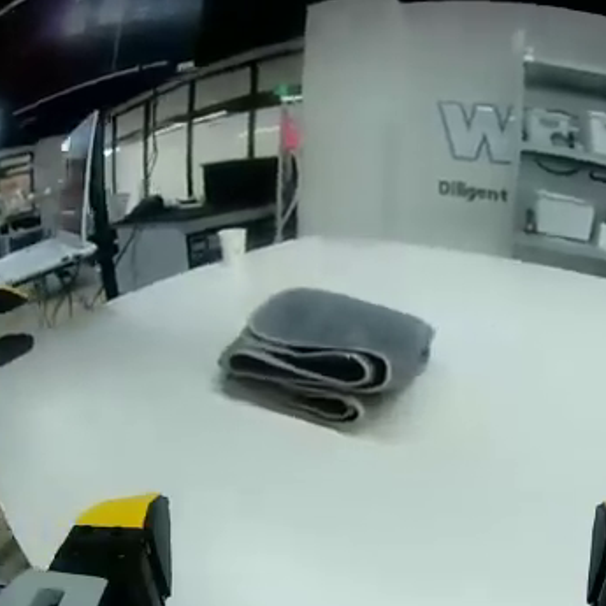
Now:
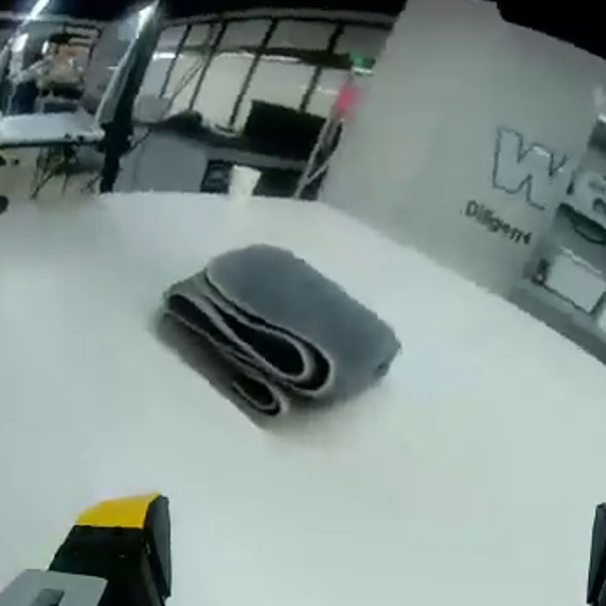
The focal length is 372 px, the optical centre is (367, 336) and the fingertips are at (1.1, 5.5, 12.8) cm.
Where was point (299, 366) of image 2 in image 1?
[360, 371]
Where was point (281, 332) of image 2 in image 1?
[333, 351]
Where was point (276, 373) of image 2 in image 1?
[343, 384]
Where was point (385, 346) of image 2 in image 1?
[420, 334]
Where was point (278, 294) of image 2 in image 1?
[317, 323]
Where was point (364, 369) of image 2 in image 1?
[412, 358]
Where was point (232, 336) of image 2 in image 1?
[294, 369]
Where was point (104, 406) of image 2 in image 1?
[209, 464]
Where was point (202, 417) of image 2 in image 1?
[290, 445]
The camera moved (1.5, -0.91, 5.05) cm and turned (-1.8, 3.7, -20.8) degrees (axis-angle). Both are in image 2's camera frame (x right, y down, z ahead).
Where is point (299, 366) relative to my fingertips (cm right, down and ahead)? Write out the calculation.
Match in image 1: (360, 371)
Lens distortion: small
Corrected for the turn = (360, 371) rotated by (1.8, -3.7, 20.8) degrees = (327, 351)
Shift in x = 327 − 299 = 28 px
Pixels from centre = 327 − 367 = -40 px
Depth = (focal length × move right − pixels from centre × move ahead) ÷ shift = (372 × 1.5 − (-40) × 5.05) ÷ 28 = (558 − (-202)) ÷ 28 = 760 ÷ 28 = 27.1 cm
Right of the camera = (x − centre x) × depth ÷ focal length = (299 − 367) × 27.1 ÷ 372 = -5.0 cm
Down from the camera = (y − centre y) × depth ÷ focal length = (366 − 336) × 27.1 ÷ 372 = 2.2 cm
From the fingertips = (right, down, depth) − fingertips = (-5.0, 2.2, 27.1) − (1.1, 5.5, 12.8) = (-6.1, -3.3, 14.3) cm
Is that point where the fingertips would close? no
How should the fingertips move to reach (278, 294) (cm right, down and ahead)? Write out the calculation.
Match in image 1: (317, 323)
Lens distortion: too large to triangulate
Estimated depth ≈ 32.0 cm
Right of the camera ≈ -7.9 cm
Down from the camera ≈ -3.8 cm
From the fingertips = (right, down, depth) − fingertips = (-7.9, -3.8, 32.0) − (1.1, 5.5, 12.8) = (-9.0, -9.3, 19.2) cm
Is that point where the fingertips would close? no
